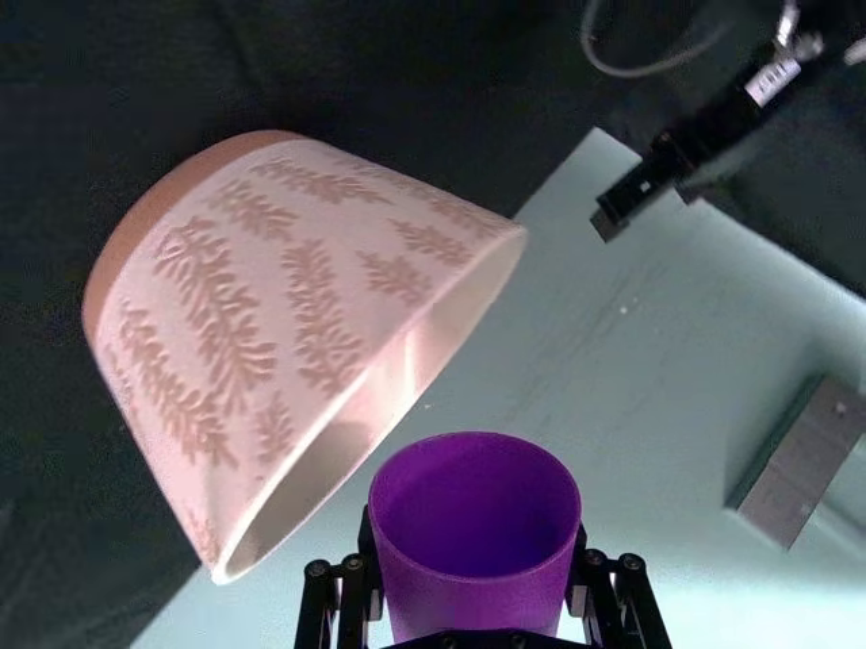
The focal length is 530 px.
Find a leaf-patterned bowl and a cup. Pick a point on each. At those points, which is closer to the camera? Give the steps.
Leaf-patterned bowl: at (280, 296), depth ≈ 11.3 cm
Cup: at (476, 510), depth ≈ 16.4 cm
Depths: 11.3 < 16.4
Closer to the camera: leaf-patterned bowl
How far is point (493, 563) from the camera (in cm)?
16.5
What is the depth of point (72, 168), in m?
0.11
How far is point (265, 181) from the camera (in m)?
0.13
